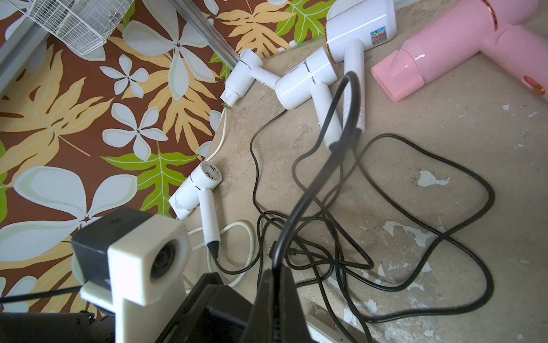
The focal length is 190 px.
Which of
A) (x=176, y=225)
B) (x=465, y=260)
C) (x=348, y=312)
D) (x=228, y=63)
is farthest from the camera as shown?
(x=228, y=63)

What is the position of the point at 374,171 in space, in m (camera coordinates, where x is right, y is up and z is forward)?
(0.152, -0.001, 0.287)

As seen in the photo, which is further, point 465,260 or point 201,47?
point 201,47

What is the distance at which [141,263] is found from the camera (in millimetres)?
88

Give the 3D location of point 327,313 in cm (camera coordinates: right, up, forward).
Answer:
(7.3, -17.7, 25.6)

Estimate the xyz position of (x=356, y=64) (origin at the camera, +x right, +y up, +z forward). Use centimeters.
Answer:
(14.4, 17.2, 33.1)

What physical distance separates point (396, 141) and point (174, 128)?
58.5 centimetres

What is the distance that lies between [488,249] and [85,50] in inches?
27.44

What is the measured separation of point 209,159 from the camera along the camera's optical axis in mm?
588

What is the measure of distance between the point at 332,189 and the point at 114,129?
1.783 feet

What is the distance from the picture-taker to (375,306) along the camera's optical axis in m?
0.229

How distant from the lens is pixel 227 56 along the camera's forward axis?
2.255ft

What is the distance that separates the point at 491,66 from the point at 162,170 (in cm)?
71.2

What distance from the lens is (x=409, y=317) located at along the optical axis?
0.206 m

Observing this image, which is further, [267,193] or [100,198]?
[100,198]

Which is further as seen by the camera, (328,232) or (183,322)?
(328,232)

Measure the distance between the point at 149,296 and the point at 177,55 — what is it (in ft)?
2.184

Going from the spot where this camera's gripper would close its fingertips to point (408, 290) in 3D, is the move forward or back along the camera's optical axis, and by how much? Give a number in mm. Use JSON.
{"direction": "forward", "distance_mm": 122}

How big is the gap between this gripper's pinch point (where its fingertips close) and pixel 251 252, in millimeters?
283

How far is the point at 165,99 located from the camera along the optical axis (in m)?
0.570

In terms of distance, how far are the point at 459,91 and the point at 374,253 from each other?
23.3 centimetres

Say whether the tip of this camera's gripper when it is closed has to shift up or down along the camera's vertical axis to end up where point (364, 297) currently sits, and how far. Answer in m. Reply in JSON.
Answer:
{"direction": "down", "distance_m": 0.096}

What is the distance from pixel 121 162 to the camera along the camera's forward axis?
0.503 meters

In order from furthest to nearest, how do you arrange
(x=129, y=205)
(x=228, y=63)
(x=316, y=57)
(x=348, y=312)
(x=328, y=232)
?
(x=228, y=63)
(x=129, y=205)
(x=316, y=57)
(x=328, y=232)
(x=348, y=312)

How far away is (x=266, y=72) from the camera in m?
0.517

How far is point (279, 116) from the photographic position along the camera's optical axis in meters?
0.468

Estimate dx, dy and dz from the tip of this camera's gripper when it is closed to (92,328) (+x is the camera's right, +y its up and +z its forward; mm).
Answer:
(-135, -59, 49)
